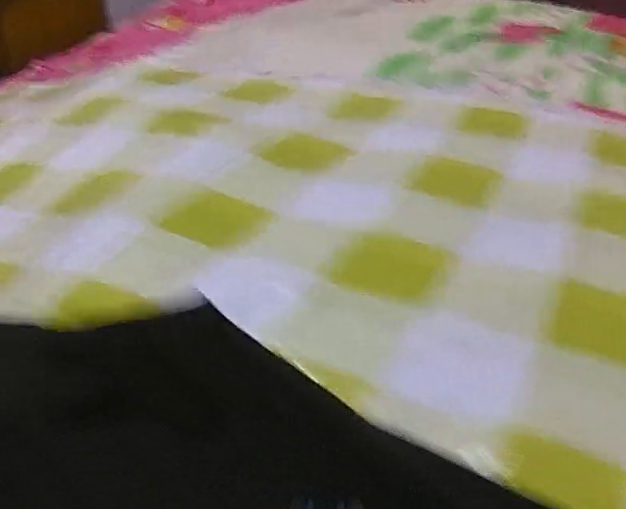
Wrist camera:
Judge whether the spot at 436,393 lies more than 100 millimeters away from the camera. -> yep
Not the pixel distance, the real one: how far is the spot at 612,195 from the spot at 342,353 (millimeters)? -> 231 millimeters
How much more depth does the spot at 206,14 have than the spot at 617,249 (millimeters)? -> 682 millimeters
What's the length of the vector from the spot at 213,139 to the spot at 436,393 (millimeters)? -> 277 millimeters
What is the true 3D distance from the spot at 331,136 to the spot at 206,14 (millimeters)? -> 669 millimeters
